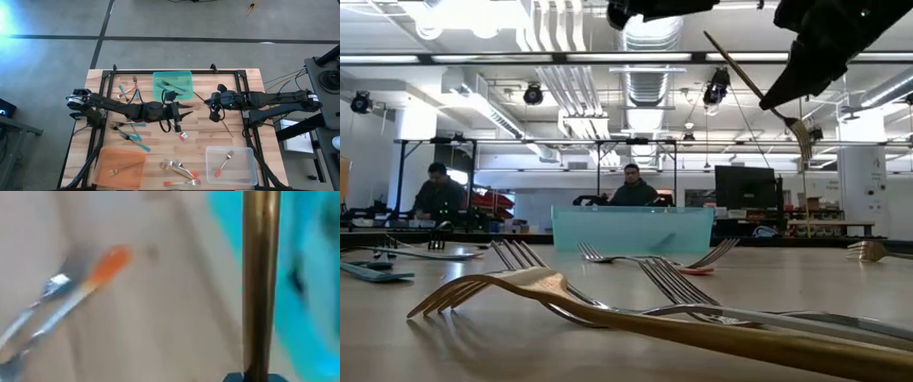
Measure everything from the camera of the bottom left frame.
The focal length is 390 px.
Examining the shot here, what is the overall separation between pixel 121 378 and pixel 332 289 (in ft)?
0.69

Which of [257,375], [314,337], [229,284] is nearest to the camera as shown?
[257,375]

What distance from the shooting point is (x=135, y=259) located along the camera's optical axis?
374 millimetres

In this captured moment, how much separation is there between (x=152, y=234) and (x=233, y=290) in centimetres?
9.8

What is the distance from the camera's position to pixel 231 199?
0.36 meters

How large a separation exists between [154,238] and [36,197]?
12.3 cm

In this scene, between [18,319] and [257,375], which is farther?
[18,319]

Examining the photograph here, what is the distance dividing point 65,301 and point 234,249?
163mm

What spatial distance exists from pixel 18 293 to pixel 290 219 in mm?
271

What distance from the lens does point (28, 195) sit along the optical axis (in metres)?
0.42

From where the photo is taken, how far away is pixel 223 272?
0.37m

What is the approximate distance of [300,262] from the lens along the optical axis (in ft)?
1.23

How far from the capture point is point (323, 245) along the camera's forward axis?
1.285ft

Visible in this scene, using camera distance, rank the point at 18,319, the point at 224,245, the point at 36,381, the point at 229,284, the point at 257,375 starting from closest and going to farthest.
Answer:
the point at 257,375 → the point at 36,381 → the point at 18,319 → the point at 229,284 → the point at 224,245

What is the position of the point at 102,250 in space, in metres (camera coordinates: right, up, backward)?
(-0.061, 0.032, -0.378)

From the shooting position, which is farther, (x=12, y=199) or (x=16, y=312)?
(x=12, y=199)

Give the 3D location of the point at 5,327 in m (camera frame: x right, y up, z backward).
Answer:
(-0.128, -0.034, -0.328)

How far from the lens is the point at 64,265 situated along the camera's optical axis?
14.43 inches

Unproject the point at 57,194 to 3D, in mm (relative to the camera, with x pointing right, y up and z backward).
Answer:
(-109, 90, -419)

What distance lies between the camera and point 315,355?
26.0 centimetres

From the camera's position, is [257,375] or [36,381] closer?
[257,375]

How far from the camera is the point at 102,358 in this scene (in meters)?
0.31

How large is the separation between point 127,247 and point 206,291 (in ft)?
0.29
